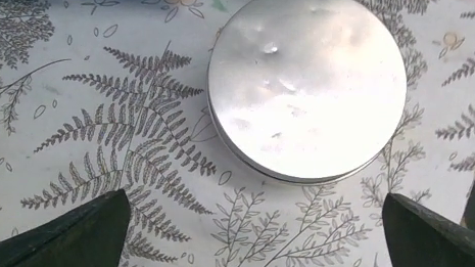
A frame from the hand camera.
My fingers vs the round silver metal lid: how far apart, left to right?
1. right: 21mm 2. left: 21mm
1
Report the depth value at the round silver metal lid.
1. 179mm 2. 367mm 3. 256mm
1
